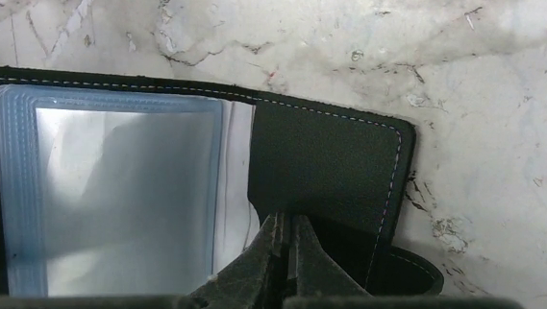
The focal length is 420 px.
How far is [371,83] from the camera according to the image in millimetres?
130

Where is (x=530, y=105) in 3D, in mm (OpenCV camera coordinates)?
(68, -13, 106)

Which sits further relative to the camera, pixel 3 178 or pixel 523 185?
pixel 3 178

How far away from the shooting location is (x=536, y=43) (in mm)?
103

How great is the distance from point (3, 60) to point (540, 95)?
0.269 m

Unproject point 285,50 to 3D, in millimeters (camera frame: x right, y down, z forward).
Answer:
(4, -36, 146)

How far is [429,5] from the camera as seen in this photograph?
11.7 cm

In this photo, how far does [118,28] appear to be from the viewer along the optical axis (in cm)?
19.1

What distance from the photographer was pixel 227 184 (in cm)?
16.3

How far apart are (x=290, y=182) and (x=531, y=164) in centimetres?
7.6

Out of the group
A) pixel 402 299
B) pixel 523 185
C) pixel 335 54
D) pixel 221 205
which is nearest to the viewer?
pixel 402 299

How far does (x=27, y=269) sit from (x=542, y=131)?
0.560 ft

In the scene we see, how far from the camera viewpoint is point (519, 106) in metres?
0.107

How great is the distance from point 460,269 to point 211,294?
0.083m

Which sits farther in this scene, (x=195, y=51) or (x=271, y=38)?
(x=195, y=51)

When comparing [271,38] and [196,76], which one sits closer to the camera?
[271,38]

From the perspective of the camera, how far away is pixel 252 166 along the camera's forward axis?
15.6 cm

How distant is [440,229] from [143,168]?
0.336 feet

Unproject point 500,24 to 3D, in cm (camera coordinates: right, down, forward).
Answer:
(6.0, -3.5, 10.7)

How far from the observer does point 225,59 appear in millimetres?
161

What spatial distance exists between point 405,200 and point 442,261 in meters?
0.023

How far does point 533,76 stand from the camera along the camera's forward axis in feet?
0.343

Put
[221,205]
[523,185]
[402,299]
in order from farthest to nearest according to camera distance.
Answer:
[221,205] > [523,185] > [402,299]
